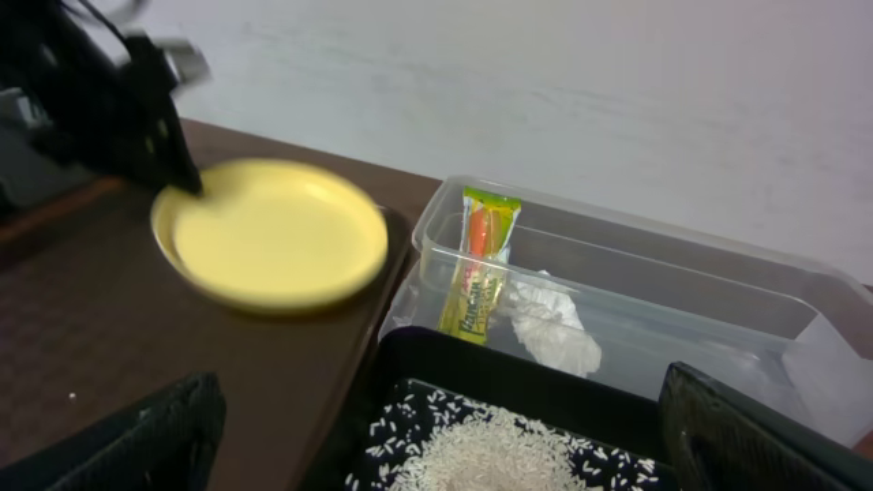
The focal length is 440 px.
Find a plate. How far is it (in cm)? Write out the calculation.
Location: (274, 243)
Edge pixels: (154, 235), (386, 235)
Span in pixels = 386 − 154 = 232 px
True span ≈ 18.6 cm
Distance = focal length × true span ÷ span in pixels = 440 × 18.6 ÷ 232 = 35.3 cm
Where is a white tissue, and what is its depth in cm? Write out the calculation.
Location: (555, 340)
Edge pixels: (521, 343), (575, 312)
Span in pixels = √((575 − 521)² + (343 − 312)²) = 62 px
True span ≈ 4.6 cm
Distance = focal length × true span ÷ span in pixels = 440 × 4.6 ÷ 62 = 32.6 cm
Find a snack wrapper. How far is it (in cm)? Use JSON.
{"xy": [493, 210], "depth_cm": 35.0}
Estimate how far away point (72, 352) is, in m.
0.283
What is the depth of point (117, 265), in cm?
36.1
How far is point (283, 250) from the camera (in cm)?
37.9
